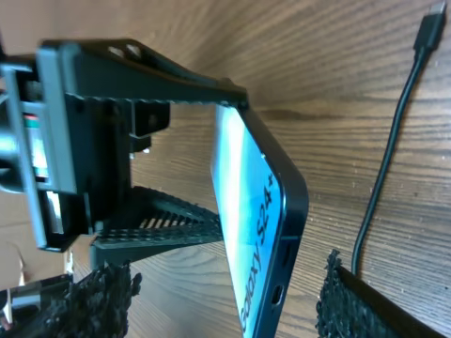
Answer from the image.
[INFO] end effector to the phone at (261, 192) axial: 0.7 inches
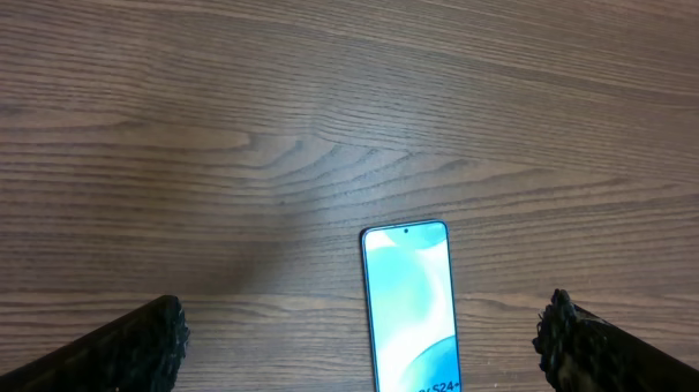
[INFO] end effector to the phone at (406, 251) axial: 7.2 inches
